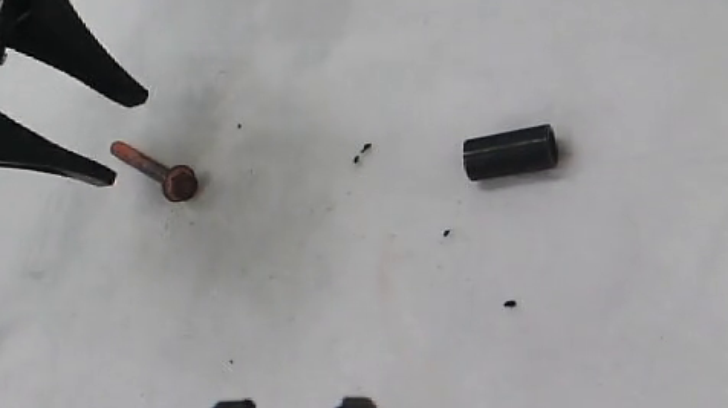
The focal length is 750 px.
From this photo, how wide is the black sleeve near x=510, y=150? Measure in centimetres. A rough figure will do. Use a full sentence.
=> The physical width of the black sleeve near x=510, y=150 comes out to 2 centimetres.
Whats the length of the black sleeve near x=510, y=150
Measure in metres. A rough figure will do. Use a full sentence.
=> The physical length of the black sleeve near x=510, y=150 comes to roughly 0.04 metres.
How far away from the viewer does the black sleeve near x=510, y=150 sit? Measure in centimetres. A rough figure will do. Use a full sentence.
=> The camera sees the black sleeve near x=510, y=150 at a depth of 30 centimetres.
